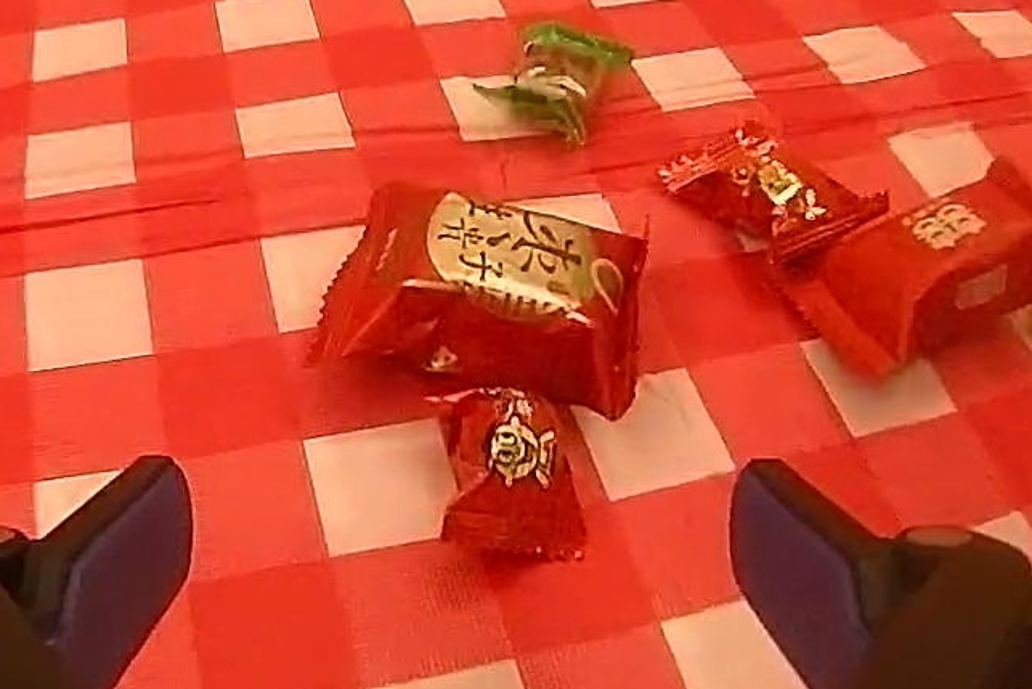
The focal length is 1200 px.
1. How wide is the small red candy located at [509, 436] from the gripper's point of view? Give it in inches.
Something like 0.9 in.
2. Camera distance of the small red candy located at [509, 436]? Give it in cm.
21.4 cm or so.
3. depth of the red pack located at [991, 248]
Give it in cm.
That's 23.9 cm.
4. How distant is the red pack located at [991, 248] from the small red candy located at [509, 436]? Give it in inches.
Somewhere around 4.4 in.
